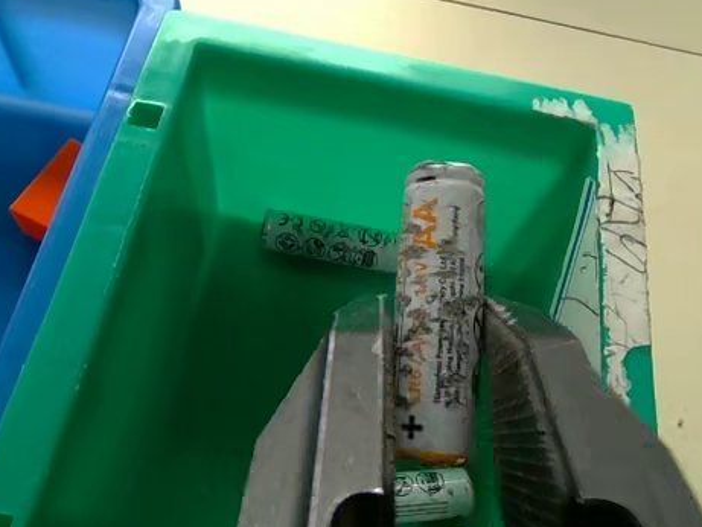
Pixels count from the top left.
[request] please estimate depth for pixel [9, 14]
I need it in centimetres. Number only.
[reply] 18.9
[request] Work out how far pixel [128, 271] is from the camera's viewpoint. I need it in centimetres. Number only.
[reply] 12.7
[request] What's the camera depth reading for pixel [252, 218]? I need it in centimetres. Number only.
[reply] 20.7
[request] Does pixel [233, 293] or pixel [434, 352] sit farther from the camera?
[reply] pixel [233, 293]
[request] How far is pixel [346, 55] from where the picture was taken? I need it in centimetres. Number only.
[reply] 15.2
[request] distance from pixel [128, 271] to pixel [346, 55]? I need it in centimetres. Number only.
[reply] 7.5
